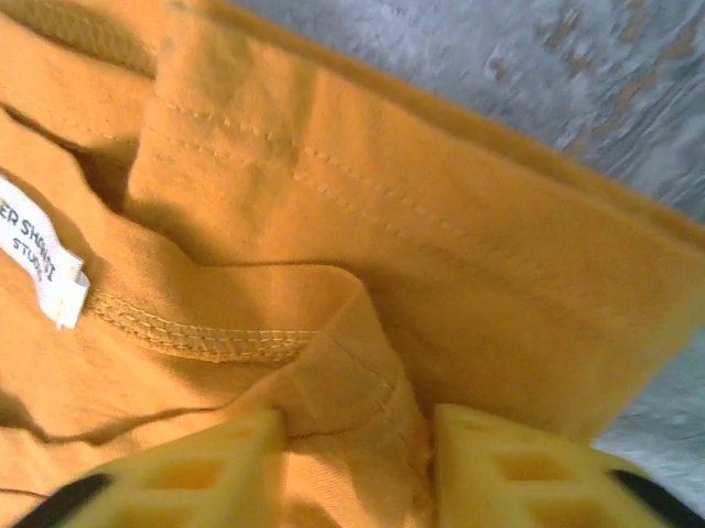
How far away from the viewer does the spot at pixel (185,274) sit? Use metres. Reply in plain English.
In this image, the depth of the spot at pixel (185,274) is roughly 0.088 m.
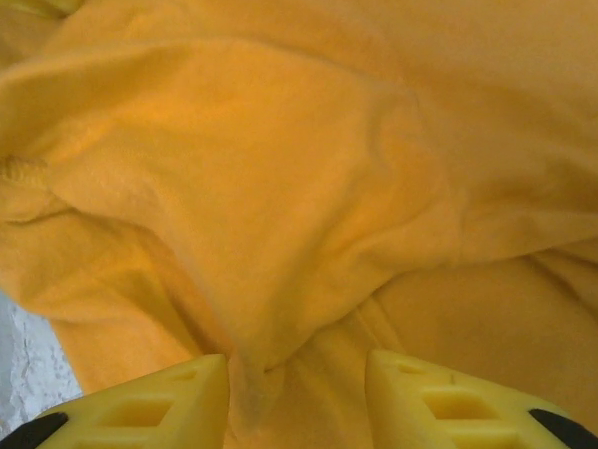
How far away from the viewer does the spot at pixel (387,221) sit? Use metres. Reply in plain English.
In this image, the depth of the spot at pixel (387,221) is roughly 0.129 m.
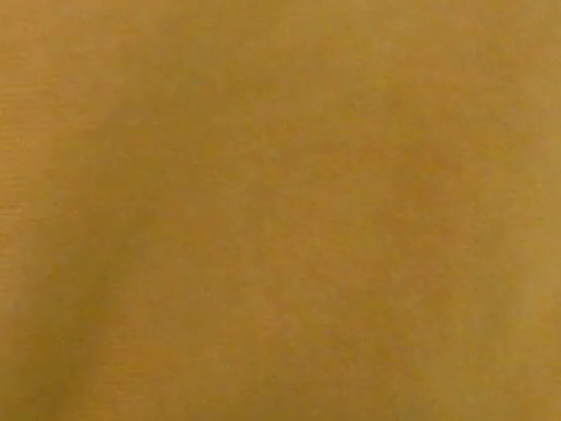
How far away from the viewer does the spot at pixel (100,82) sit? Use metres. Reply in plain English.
In this image, the depth of the spot at pixel (100,82) is roughly 0.083 m.
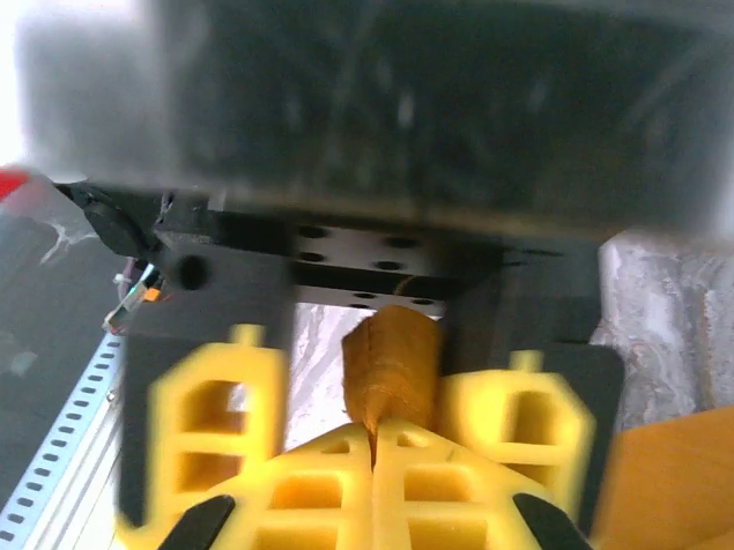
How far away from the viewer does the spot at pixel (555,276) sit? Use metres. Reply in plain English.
In this image, the depth of the spot at pixel (555,276) is roughly 0.082 m.
